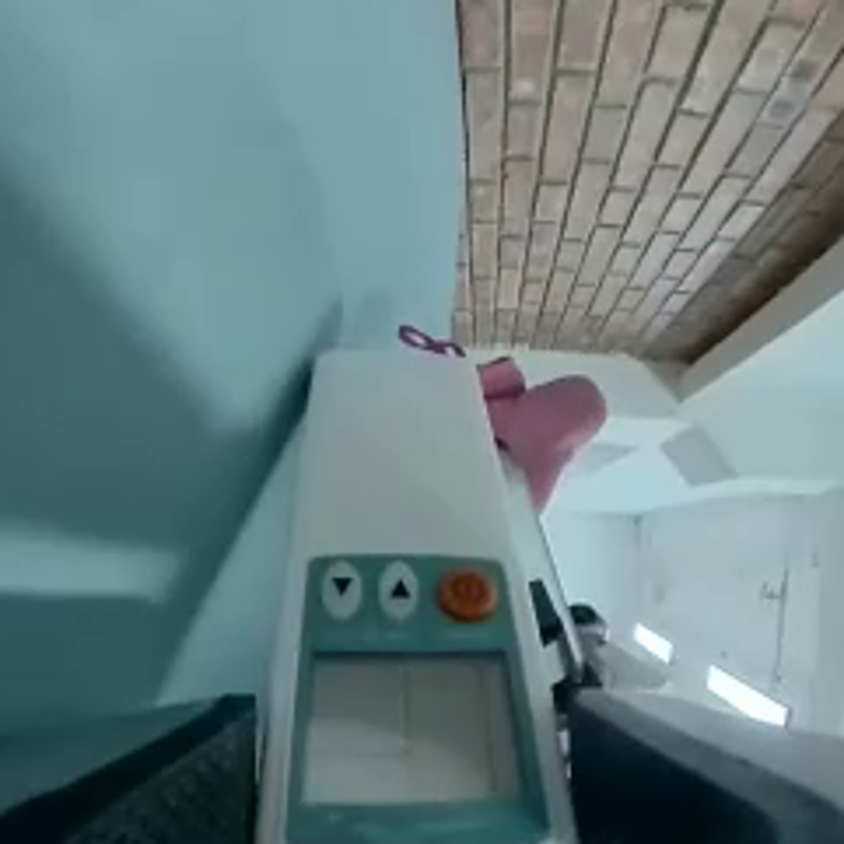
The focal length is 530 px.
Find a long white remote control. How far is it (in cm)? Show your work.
Pixel: (407, 649)
Edges: (278, 627), (537, 636)
Size in the image = √((537 − 278)² + (636 − 627)²) = 259 px
True size ≈ 4.8 cm
Distance from the camera = focal length × true size / size in the image = 530 × 4.8 / 259 = 9.8 cm
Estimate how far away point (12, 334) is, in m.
0.07
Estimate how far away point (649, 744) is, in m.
0.07
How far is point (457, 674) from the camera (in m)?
0.09
